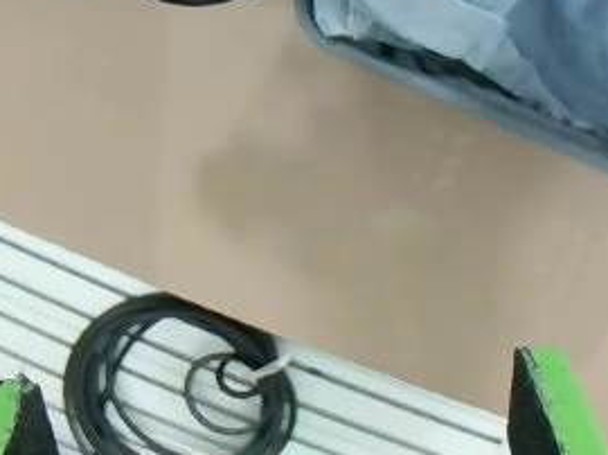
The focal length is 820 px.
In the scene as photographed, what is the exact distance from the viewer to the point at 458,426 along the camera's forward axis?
0.624m

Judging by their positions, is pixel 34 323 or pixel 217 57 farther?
pixel 34 323

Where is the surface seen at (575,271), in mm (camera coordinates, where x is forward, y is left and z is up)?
(446, -153, -26)

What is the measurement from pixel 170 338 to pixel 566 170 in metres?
0.330

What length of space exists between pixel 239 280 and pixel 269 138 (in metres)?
0.082

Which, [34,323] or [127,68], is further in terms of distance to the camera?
[34,323]

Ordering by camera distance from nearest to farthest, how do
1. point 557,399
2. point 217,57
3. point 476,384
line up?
point 557,399 < point 217,57 < point 476,384

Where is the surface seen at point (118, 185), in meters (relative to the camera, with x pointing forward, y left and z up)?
(0.452, 0.104, 0.023)

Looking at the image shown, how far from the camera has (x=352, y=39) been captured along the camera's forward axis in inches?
12.12

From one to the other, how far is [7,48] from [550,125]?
0.298m

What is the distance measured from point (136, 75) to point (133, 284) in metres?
0.223

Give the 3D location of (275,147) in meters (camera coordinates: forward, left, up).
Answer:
(0.441, 0.015, 0.043)

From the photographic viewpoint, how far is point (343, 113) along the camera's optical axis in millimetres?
434

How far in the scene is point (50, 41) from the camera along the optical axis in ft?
1.428

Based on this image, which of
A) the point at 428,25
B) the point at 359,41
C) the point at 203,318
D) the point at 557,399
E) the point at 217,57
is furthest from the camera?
the point at 203,318

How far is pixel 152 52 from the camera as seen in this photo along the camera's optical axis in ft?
1.421

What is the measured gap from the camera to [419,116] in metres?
0.432

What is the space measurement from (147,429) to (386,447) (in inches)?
7.51

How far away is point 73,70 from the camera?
0.438 m

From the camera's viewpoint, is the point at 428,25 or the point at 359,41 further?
the point at 359,41

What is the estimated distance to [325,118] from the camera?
17.13 inches

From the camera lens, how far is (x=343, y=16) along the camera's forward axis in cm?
29.7

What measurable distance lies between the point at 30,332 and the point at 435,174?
14.49 inches
